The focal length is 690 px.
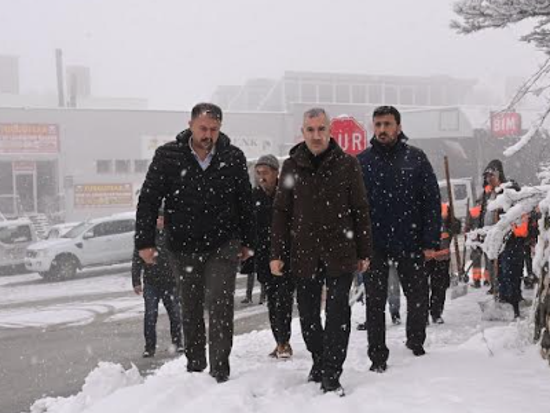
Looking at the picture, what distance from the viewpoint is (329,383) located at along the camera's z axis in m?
4.38

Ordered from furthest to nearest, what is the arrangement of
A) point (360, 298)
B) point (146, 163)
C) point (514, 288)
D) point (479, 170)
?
1. point (146, 163)
2. point (479, 170)
3. point (360, 298)
4. point (514, 288)

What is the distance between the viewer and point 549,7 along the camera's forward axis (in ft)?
33.0

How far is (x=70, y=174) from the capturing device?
1458 inches

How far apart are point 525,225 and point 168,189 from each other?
4.59m

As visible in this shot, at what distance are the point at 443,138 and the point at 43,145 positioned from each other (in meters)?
20.8

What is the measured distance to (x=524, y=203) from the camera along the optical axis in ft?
18.2

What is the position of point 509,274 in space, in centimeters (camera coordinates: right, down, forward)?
(245, 71, 720)

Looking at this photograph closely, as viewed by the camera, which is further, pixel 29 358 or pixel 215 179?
pixel 29 358

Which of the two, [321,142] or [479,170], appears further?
[479,170]

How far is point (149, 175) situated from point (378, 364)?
2.09 m

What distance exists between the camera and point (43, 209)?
122ft

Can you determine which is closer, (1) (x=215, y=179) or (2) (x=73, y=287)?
(1) (x=215, y=179)

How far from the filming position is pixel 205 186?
478 cm

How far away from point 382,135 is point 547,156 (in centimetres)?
404

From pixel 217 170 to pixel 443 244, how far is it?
3525 mm

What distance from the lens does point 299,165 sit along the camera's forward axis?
4.70 meters

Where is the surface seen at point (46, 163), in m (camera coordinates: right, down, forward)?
(-12.31, -2.32, 37.16)

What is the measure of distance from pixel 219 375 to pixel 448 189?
5031 millimetres

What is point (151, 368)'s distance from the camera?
21.7 ft

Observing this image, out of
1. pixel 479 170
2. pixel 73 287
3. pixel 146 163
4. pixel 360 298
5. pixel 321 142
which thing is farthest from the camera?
pixel 146 163

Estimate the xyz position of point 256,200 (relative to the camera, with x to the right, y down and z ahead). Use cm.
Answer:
(-18, -6, 661)

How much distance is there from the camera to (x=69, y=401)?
4.91m
